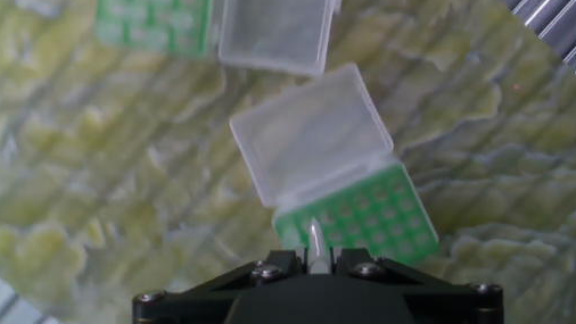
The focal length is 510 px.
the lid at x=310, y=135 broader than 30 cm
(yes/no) No.
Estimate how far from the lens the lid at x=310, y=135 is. 56.7 cm.
